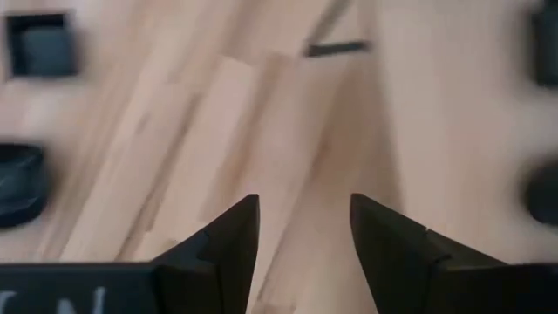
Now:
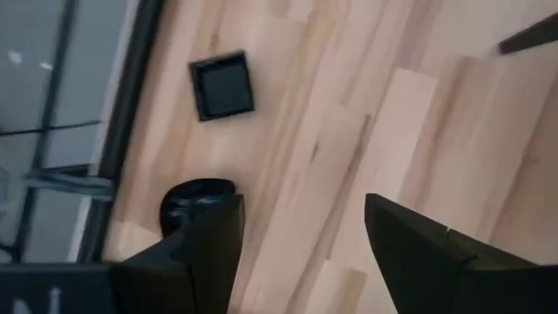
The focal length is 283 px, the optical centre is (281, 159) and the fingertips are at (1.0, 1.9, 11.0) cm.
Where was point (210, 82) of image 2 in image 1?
[27, 41]
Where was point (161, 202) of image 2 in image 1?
out of view
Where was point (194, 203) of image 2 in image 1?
out of view
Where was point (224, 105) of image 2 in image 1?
[42, 66]
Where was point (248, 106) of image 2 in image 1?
[69, 69]
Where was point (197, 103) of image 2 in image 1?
[6, 58]
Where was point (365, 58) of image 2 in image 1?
[196, 42]
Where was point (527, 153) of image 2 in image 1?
[322, 141]
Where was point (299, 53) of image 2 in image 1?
[132, 26]
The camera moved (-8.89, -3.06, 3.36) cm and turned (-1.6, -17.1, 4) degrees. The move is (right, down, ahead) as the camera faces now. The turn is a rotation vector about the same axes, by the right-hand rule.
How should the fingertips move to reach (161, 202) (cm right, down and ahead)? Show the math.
Same point in image 1: out of view, so can't triangulate
Depth ≈ 29.6 cm
Right of the camera = (x − centre x) × depth ÷ focal length = (161 − 281) × 29.6 ÷ 283 = -12.6 cm
Down from the camera = (y − centre y) × depth ÷ focal length = (202 − 159) × 29.6 ÷ 283 = 4.5 cm
Offset = (right, down, depth) − fingertips = (-12.6, 4.5, 29.6) − (1.0, 1.9, 11.0) = (-13.6, 2.6, 18.6) cm
Between the fingers? no
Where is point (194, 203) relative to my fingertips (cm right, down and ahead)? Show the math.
Same point in image 1: out of view, so can't triangulate
Depth ≈ 29.0 cm
Right of the camera = (x − centre x) × depth ÷ focal length = (194 − 281) × 29.0 ÷ 283 = -8.9 cm
Down from the camera = (y − centre y) × depth ÷ focal length = (203 − 159) × 29.0 ÷ 283 = 4.5 cm
Offset = (right, down, depth) − fingertips = (-8.9, 4.5, 29.0) − (1.0, 1.9, 11.0) = (-9.9, 2.6, 18.0) cm
Between the fingers? no
